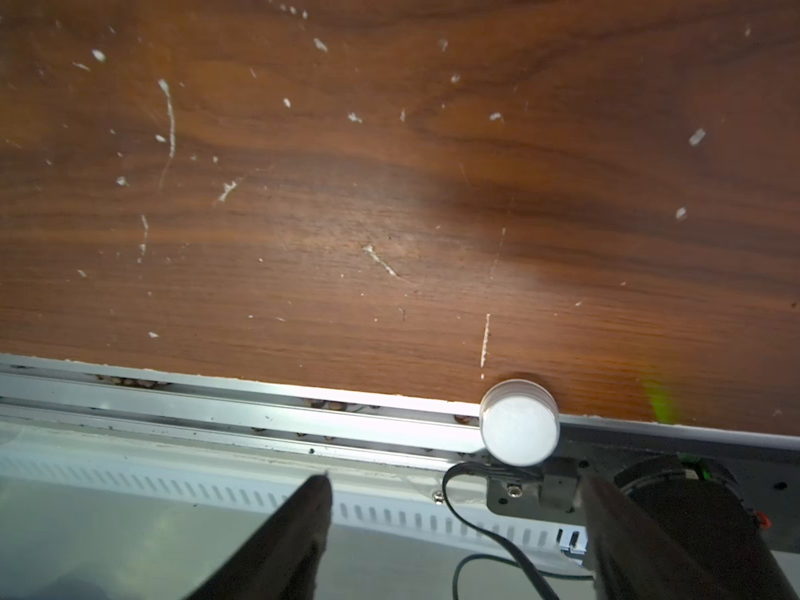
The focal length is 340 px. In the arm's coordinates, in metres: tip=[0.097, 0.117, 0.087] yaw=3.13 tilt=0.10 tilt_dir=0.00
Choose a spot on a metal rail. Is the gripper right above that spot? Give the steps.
Metal rail: pixel (204, 410)
Where the gripper would land: (459, 335)
Gap right in the image ≈ -0.159 m
Gap up in the image ≈ -0.064 m
Image right, in the arm's axes = (cos(yaw), sin(yaw)) = (cos(3.13), sin(3.13)) = (-1.000, 0.012)
Image up, in the arm's axes = (-sin(yaw), cos(yaw)) = (-0.012, -1.000)
Move = gap right × image right + gap up × image up = -0.159 × (-1.000, 0.012) + (-0.064) × (-0.012, -1.000) = (0.160, 0.062) m
Target = tip + move = (0.097, 0.117) + (0.160, 0.062) = (0.257, 0.179) m
Length of the move = √(0.160² + 0.062²) = 0.172 m
Lined up (within 0.02 m)? 0.172 ≥ 0.02, so no
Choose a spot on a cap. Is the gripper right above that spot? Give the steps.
Cap: pixel (520, 429)
Where the gripper would land: (459, 335)
Gap right in the image ≈ 0.031 m
Gap up in the image ≈ -0.042 m
Image right, in the arm's axes = (cos(yaw), sin(yaw)) = (cos(3.13), sin(3.13)) = (-1.000, 0.012)
Image up, in the arm's axes = (-sin(yaw), cos(yaw)) = (-0.012, -1.000)
Move = gap right × image right + gap up × image up = 0.031 × (-1.000, 0.012) + (-0.042) × (-0.012, -1.000) = (-0.030, 0.042) m
Target = tip + move = (0.097, 0.117) + (-0.030, 0.042) = (0.067, 0.159) m
Length of the move = √((-0.030)² + 0.042²) = 0.052 m
Lined up (within 0.02 m)? 0.052 ≥ 0.02, so no
